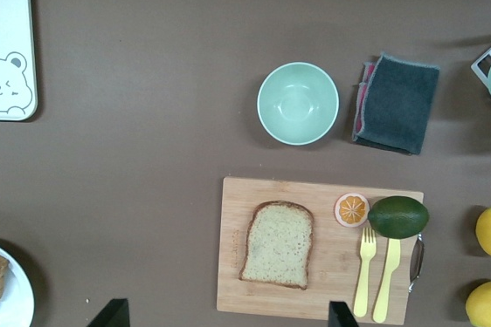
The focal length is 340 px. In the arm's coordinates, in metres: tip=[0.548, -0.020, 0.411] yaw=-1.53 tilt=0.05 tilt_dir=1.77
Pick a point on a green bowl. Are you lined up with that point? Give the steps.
Green bowl: at (298, 95)
Going straight down, the gripper lands at: (257, 192)
Error right in the image ~ 0.066 m
Error up in the image ~ 0.155 m
Image right, in the arm's axes = (cos(yaw), sin(yaw)) = (cos(-1.53), sin(-1.53)) = (0.041, -0.999)
Image up, in the arm's axes = (-sin(yaw), cos(yaw)) = (0.999, 0.041)
Move = error right * image right + error up * image up = 0.066 * (0.041, -0.999) + 0.155 * (0.999, 0.041) = (0.158, -0.060) m
Target = tip + move = (0.548, -0.020) + (0.158, -0.060) = (0.706, -0.080) m
Length of the move = sqrt(0.158**2 + (-0.060)**2) = 0.169 m
Lined up (within 0.02 m)? 0.169 >= 0.02, so no
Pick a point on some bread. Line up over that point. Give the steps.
Bread: at (279, 249)
Going straight down, the gripper lands at: (257, 192)
Error right in the image ~ 0.036 m
Error up in the image ~ -0.098 m
Image right, in the arm's axes = (cos(yaw), sin(yaw)) = (cos(-1.53), sin(-1.53)) = (0.041, -0.999)
Image up, in the arm's axes = (-sin(yaw), cos(yaw)) = (0.999, 0.041)
Move = error right * image right + error up * image up = 0.036 * (0.041, -0.999) + (-0.098) * (0.999, 0.041) = (-0.096, -0.040) m
Target = tip + move = (0.548, -0.020) + (-0.096, -0.040) = (0.452, -0.060) m
Length of the move = sqrt((-0.096)**2 + (-0.040)**2) = 0.104 m
Lined up before the move (within 0.02 m)? 0.104 >= 0.02, so no
